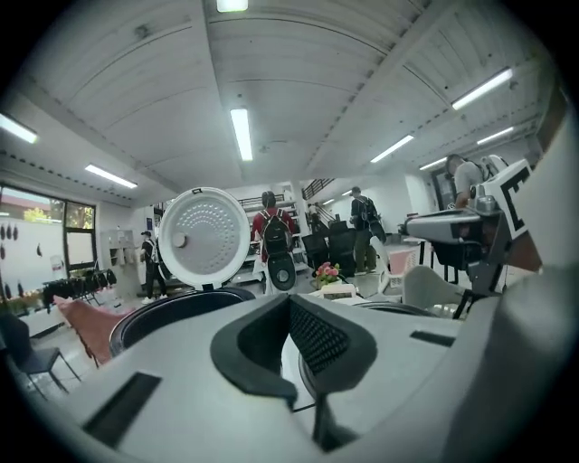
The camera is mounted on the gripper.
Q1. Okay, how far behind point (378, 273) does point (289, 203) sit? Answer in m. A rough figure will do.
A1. 1.2 metres

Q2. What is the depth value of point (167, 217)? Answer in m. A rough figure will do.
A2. 0.3 metres

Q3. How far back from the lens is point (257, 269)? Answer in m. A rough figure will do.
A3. 2.4 metres

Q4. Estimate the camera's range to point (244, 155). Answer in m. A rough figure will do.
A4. 2.1 metres

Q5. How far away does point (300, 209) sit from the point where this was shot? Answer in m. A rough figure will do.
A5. 3.6 metres

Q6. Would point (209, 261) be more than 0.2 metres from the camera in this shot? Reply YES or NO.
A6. YES

